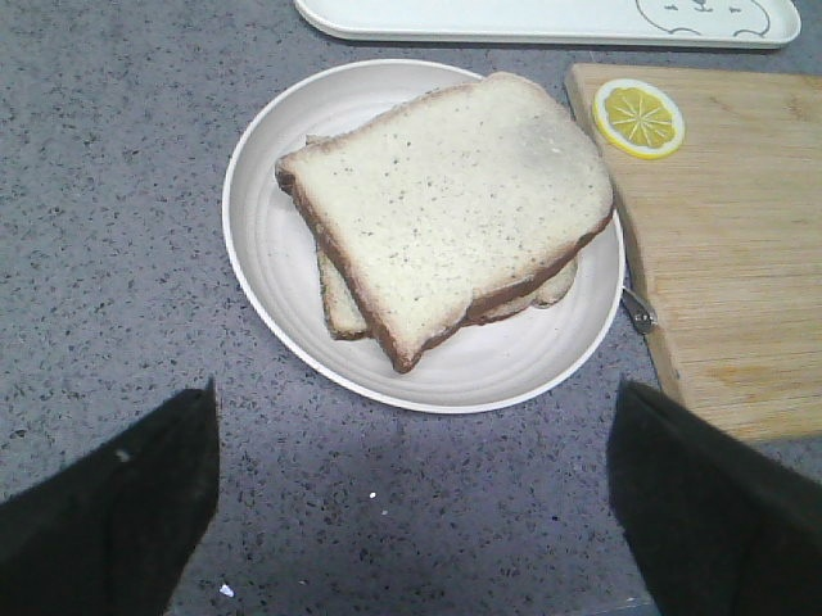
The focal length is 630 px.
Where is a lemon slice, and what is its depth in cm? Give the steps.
Pixel: (637, 116)
Opposite edges: (594, 96), (683, 140)
Span in pixels = √((683 − 594)² + (140 − 96)²) = 99 px
Actual span ≈ 6.1 cm
Depth = focal length × actual span / span in pixels = 630 × 6.1 / 99 = 38.8 cm
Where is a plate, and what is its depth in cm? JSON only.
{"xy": [760, 25], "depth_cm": 47.8}
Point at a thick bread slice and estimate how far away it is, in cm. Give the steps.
Pixel: (455, 202)
Opposite edges: (400, 105), (517, 295)
Span in pixels = √((517 − 400)² + (295 − 105)²) = 223 px
Actual span ≈ 10.6 cm
Depth = focal length × actual span / span in pixels = 630 × 10.6 / 223 = 29.9 cm
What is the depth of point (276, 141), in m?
0.323
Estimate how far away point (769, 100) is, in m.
0.423
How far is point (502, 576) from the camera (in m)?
0.263
